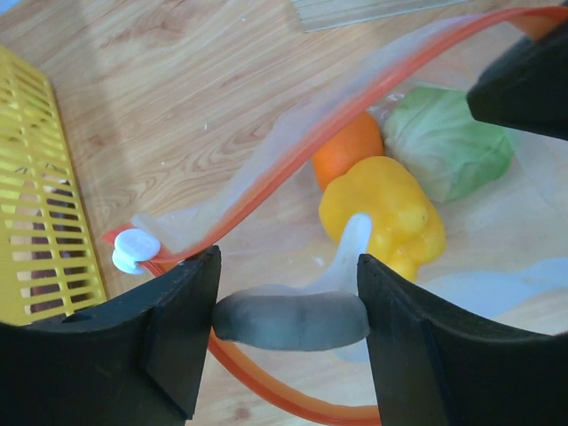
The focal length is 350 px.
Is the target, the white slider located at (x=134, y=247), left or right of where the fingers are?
left
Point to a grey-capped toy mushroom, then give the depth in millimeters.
(x=288, y=321), 111 millimeters
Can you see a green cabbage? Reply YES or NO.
YES
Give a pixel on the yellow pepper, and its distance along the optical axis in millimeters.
(x=382, y=209), 240 millimeters
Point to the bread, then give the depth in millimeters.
I can't tell, because I don't see any bread.
